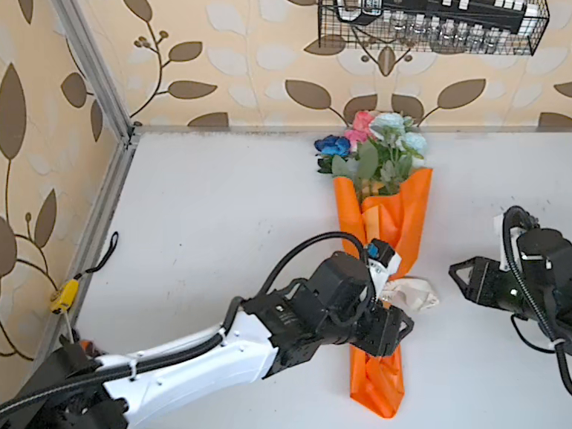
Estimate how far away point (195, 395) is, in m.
0.522
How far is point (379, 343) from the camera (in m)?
0.718
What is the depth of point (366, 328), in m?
0.710
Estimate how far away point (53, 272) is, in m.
0.995
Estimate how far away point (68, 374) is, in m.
0.443
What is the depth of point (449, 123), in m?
1.259
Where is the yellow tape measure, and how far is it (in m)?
(65, 300), 0.975 m
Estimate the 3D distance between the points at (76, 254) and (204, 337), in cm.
68.5
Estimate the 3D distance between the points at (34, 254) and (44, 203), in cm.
9.2
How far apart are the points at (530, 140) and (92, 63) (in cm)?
94.3
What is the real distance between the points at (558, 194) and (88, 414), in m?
0.936
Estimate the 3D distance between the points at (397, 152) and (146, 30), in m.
0.556
